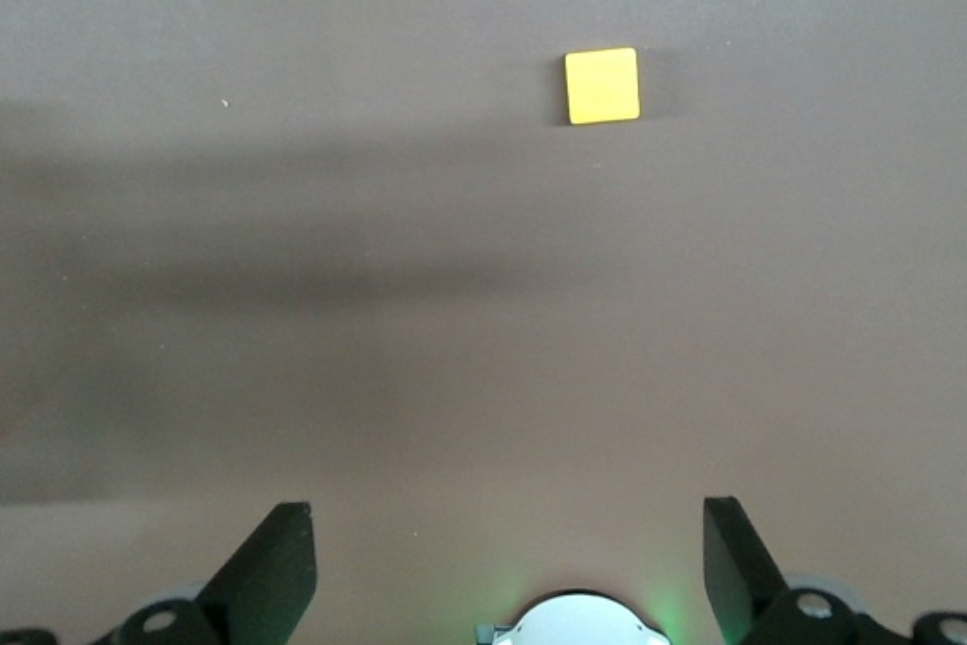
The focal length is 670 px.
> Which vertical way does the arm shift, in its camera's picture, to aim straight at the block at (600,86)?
up
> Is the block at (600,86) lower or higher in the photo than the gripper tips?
higher
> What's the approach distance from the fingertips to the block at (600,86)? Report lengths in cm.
approx. 34 centimetres
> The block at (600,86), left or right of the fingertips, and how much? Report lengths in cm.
5 centimetres right
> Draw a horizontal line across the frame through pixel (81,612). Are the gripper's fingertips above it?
yes
